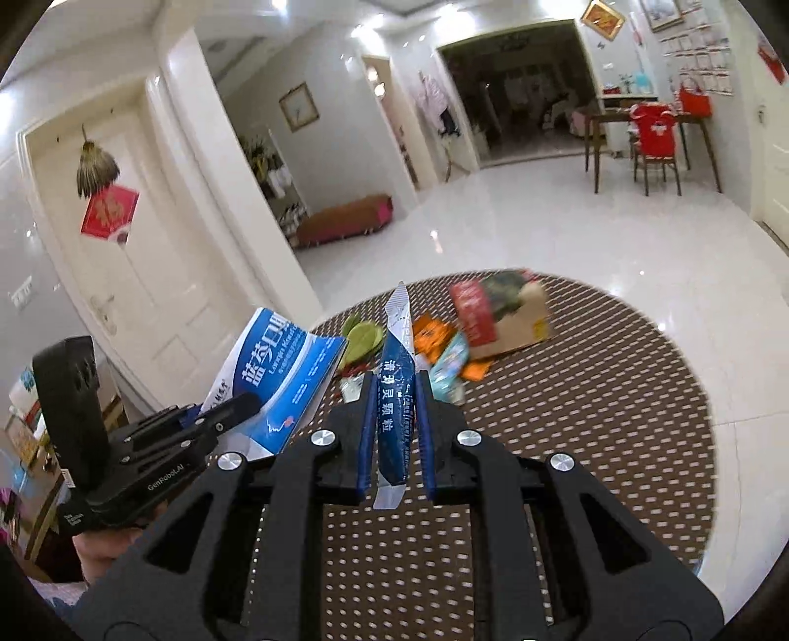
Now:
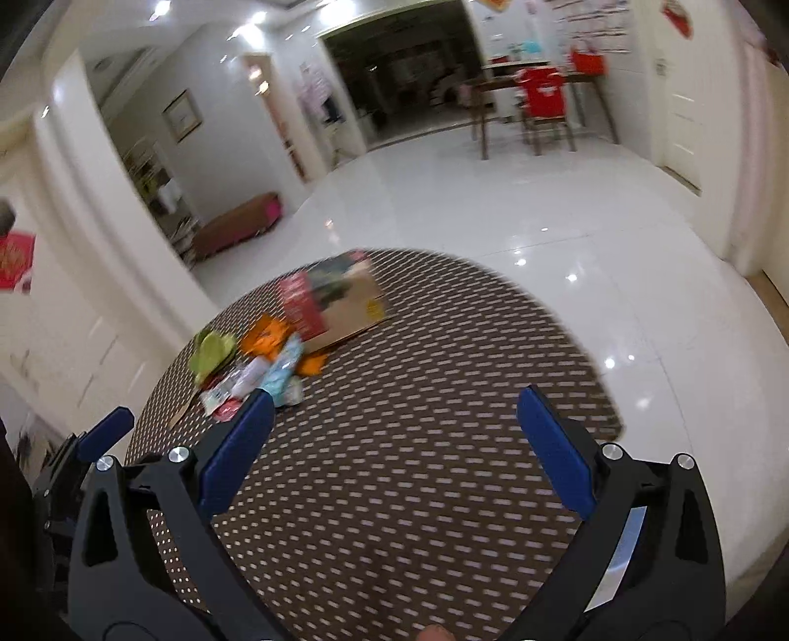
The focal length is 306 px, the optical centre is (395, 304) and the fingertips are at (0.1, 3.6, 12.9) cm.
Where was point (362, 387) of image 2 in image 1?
[526, 398]
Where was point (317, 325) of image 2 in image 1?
[488, 334]
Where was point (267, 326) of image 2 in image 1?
[426, 326]
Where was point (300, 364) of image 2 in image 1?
[464, 367]
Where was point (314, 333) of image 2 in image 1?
[483, 341]
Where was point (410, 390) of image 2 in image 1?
[571, 406]
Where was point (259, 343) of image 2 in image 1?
[420, 341]
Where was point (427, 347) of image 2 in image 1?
[586, 370]
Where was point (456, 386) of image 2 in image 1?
[611, 407]
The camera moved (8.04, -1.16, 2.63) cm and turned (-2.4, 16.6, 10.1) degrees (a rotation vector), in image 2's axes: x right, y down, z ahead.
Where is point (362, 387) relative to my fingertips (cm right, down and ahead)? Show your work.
Same point in image 1: (526, 398)
Lens distortion: too large to triangulate
Depth ≈ 24.3 cm
Right of the camera ≈ -2.7 cm
Down from the camera ≈ 6.8 cm
Offset = (right, down, depth) - fingertips = (-2.7, 6.8, 24.3) - (0.1, 3.6, 12.9) = (-2.8, 3.2, 11.4) cm
Between the fingers? no
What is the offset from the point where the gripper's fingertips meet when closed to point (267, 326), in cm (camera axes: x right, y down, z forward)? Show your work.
Same point in image 1: (426, 326)
Lens distortion: too large to triangulate
Depth ≈ 32.1 cm
Right of the camera ≈ -14.3 cm
Down from the camera ≈ 2.4 cm
Offset = (right, down, depth) - fingertips = (-14.3, 2.4, 32.1) - (0.1, 3.6, 12.9) = (-14.4, -1.2, 19.2) cm
Between the fingers? no
